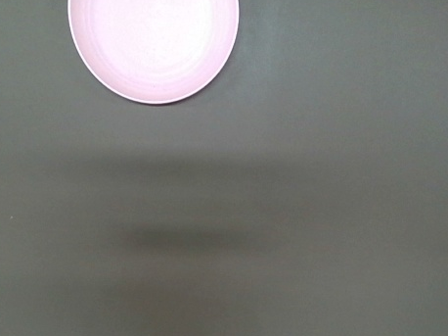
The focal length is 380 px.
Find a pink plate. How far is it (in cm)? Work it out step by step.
Position in the image: (155, 32)
Opposite edges: (73, 37), (235, 37)
Size in pixels = 235 − 73 = 162 px
Physical size ≈ 19.0 cm
Distance = focal length × physical size ÷ size in pixels = 380 × 19.0 ÷ 162 = 44.6 cm
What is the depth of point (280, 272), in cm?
55.2
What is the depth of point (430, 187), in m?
0.514
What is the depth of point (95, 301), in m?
0.570
